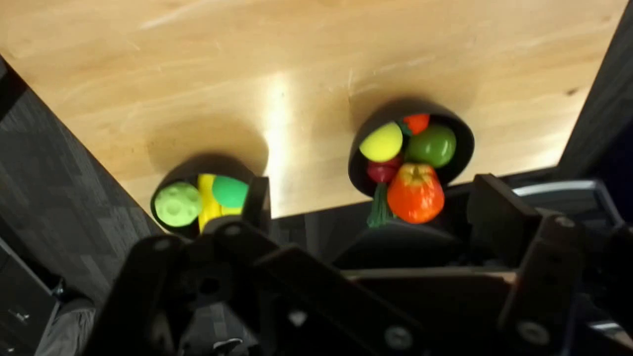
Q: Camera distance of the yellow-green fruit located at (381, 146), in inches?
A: 18.8 inches
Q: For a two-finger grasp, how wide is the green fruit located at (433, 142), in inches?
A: 2.4 inches
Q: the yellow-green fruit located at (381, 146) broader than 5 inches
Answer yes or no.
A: no
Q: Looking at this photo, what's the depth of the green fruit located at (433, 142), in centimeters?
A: 49.0 centimeters
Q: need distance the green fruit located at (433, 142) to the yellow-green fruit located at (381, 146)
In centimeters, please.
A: 7.4 centimeters
